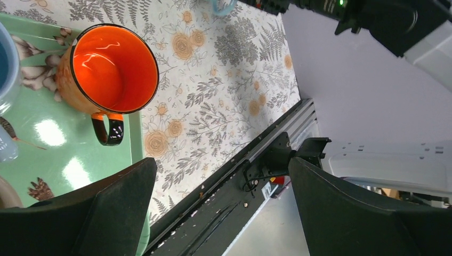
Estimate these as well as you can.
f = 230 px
**Question:** Seen from the wrist camera, if the arm fetches the blue mug at column 10, row 61 and brings it back to the gripper's starting point, is the trip out a move to the left?
**Answer:** yes

**Question:** With zero at the image's left edge, would a horizontal ruler reading at the handle at column 110, row 138 exceed one at the blue mug at column 10, row 61?
**Answer:** yes

**Question:** Sweeping your gaze up the frame from its lower edge, which would you notice first, the handle at column 110, row 138 or the blue mug at column 10, row 61?
**Answer:** the handle

**Question:** With a dark bar growing down from the image's top, would the blue mug at column 10, row 61 stay uncovered longer than the handle at column 110, row 138?
**Answer:** no

